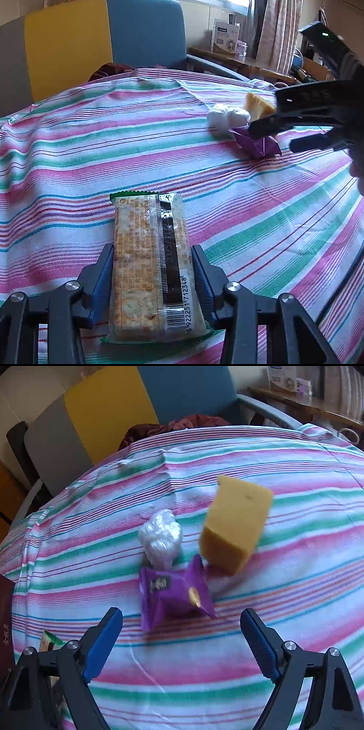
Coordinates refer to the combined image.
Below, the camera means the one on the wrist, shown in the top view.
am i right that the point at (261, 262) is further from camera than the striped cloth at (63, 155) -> no
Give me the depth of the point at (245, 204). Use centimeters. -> 16.9 centimeters
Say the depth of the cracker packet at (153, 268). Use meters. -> 0.094 meters
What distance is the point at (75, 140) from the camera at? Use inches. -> 8.0 inches
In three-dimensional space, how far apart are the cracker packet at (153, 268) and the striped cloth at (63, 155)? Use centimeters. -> 16.2 centimeters
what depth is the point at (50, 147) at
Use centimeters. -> 18.5 centimeters
